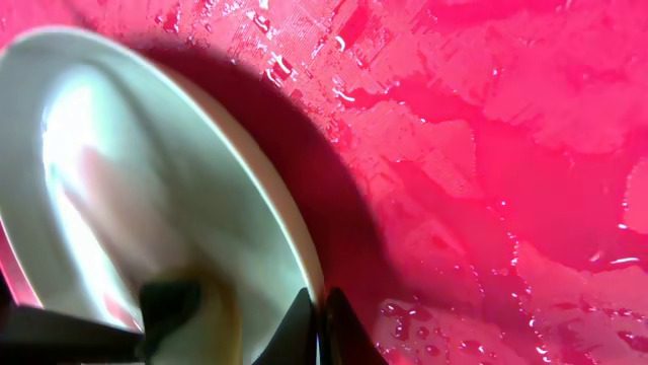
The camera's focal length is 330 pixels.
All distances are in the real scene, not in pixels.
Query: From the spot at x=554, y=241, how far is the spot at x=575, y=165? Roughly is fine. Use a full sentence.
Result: Measured in 3D, the distance from the spot at x=554, y=241 to the spot at x=575, y=165 is 0.02 meters.
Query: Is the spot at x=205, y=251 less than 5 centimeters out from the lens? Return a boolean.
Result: false
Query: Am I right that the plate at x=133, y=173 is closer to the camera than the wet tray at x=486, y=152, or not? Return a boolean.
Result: false
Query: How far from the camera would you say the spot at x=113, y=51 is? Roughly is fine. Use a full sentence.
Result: In camera coordinates, the spot at x=113, y=51 has a depth of 0.11 meters.
